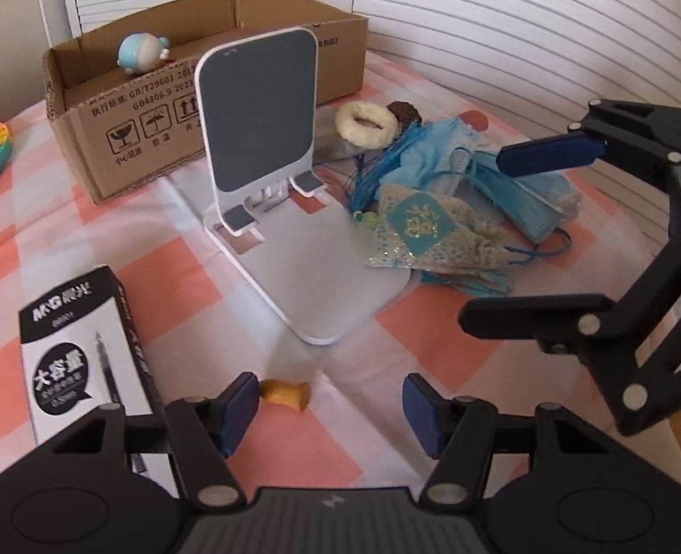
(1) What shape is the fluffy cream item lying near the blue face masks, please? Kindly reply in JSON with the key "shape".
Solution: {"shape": "ring"}
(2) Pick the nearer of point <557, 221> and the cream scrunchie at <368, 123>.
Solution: point <557, 221>
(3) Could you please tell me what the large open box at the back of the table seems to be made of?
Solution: Brown corrugated cardboard
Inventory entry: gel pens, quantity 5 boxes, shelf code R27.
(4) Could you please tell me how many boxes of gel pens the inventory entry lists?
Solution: The entry lists 5 boxes of gel pens.
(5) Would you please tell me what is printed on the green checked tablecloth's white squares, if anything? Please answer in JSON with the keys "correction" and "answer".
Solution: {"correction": "The tablecloth is checked in coral-pink and white, not green.", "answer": "The white squares look plain."}
